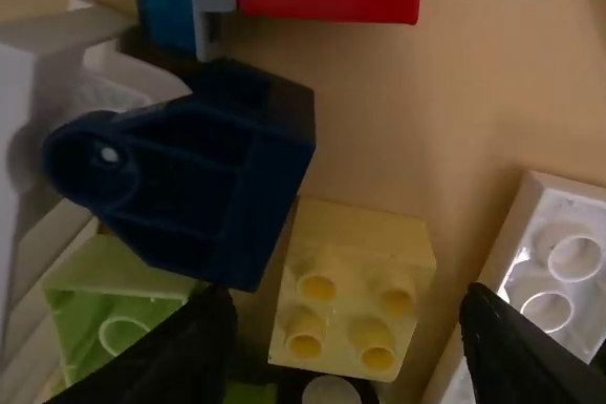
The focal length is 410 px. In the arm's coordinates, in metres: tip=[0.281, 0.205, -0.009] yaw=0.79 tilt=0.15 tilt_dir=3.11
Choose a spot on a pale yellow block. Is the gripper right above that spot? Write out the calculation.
Pale yellow block: pixel (351, 292)
Going straight down, the gripper lands at: (346, 306)
Offset right in the image ≈ 0.002 m
Offset up in the image ≈ 0.006 m
Image right, in the arm's axes = (cos(yaw), sin(yaw)) = (cos(0.79), sin(0.79)) = (0.704, 0.710)
Image up, in the arm's axes = (-sin(yaw), cos(yaw)) = (-0.710, 0.704)
Move = offset right × image right + offset up × image up = 0.002 × (0.704, 0.710) + 0.006 × (-0.710, 0.704) = (-0.003, 0.006) m
New position = tip + move = (0.281, 0.205) + (-0.003, 0.006) = (0.278, 0.211) m
Distance to move = √((-0.003)² + 0.006²) = 0.007 m
Lined up (within 0.02 m)? 0.007 < 0.02, so yes
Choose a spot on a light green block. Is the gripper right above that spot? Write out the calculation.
Light green block: pixel (116, 305)
Going straight down, the gripper lands at: (346, 306)
Offset right in the image ≈ -0.047 m
Offset up in the image ≈ 0.007 m
Image right, in the arm's axes = (cos(yaw), sin(yaw)) = (cos(0.79), sin(0.79)) = (0.704, 0.710)
Image up, in the arm's axes = (-sin(yaw), cos(yaw)) = (-0.710, 0.704)
Move = offset right × image right + offset up × image up = -0.047 × (0.704, 0.710) + 0.007 × (-0.710, 0.704) = (-0.038, -0.028) m
New position = tip + move = (0.281, 0.205) + (-0.038, -0.028) = (0.243, 0.177) m
Distance to move = √((-0.038)² + (-0.028)²) = 0.047 m
Lined up (within 0.02 m)? 0.047 ≥ 0.02, so no
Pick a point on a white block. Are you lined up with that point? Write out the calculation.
White block: pixel (556, 270)
Going straight down, the gripper lands at: (346, 306)
Offset right in the image ≈ 0.051 m
Offset up in the image ≈ 0.005 m
Image right, in the arm's axes = (cos(yaw), sin(yaw)) = (cos(0.79), sin(0.79)) = (0.704, 0.710)
Image up, in the arm's axes = (-sin(yaw), cos(yaw)) = (-0.710, 0.704)
Move = offset right × image right + offset up × image up = 0.051 × (0.704, 0.710) + 0.005 × (-0.710, 0.704) = (0.032, 0.040) m
New position = tip + move = (0.281, 0.205) + (0.032, 0.040) = (0.313, 0.245) m
Distance to move = √(0.032² + 0.040²) = 0.051 m
Lined up (within 0.02 m)? 0.051 ≥ 0.02, so no
